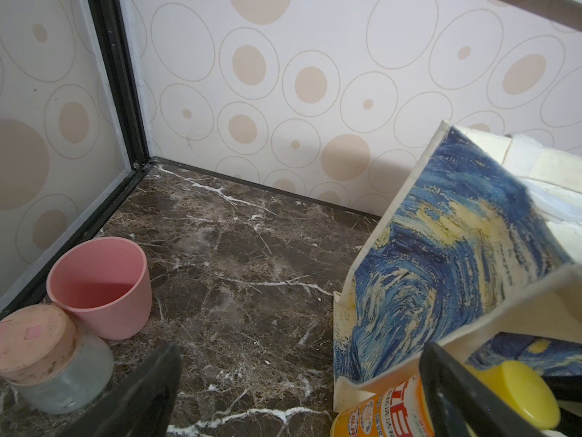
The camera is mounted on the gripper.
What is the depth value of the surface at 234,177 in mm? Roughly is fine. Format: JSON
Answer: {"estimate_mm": 579}
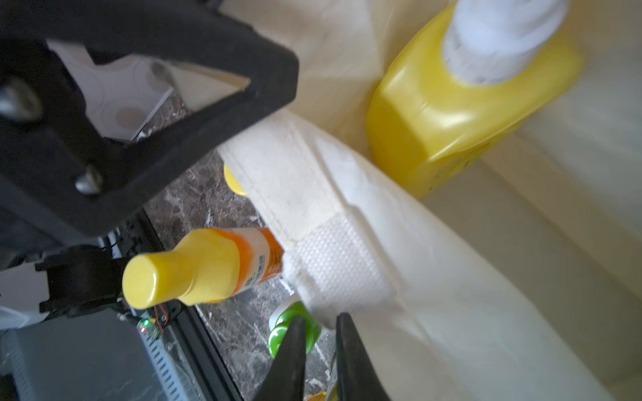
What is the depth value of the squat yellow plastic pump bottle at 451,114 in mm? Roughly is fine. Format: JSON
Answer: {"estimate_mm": 109}
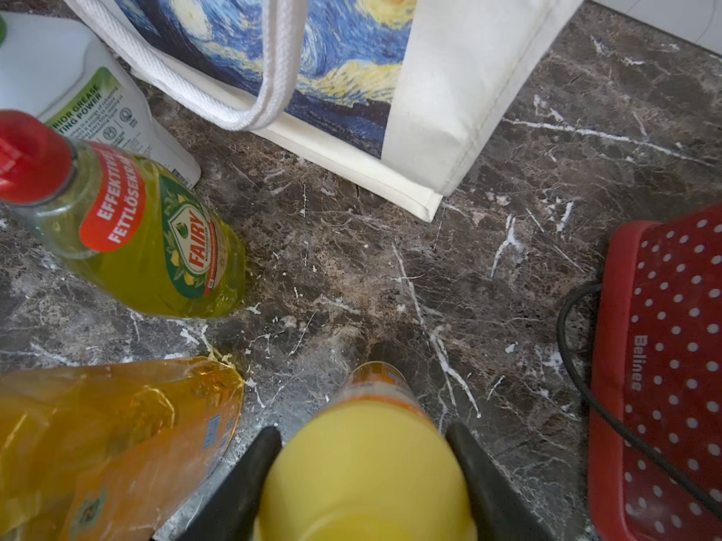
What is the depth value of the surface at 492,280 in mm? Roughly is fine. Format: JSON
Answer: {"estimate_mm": 310}
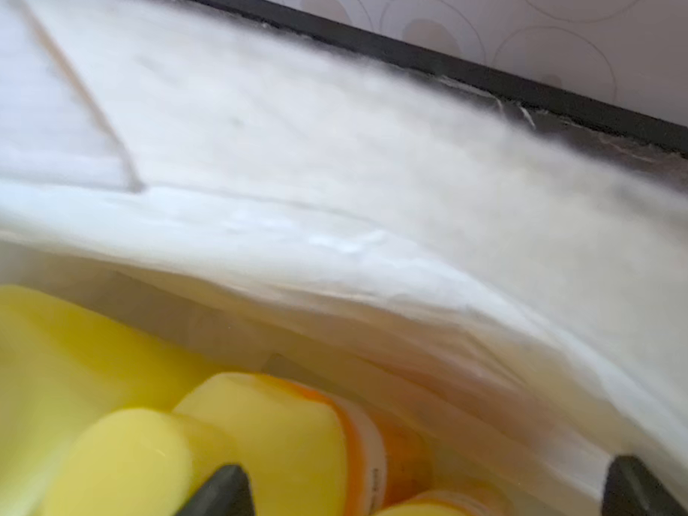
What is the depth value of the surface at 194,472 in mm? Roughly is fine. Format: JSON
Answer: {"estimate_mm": 99}
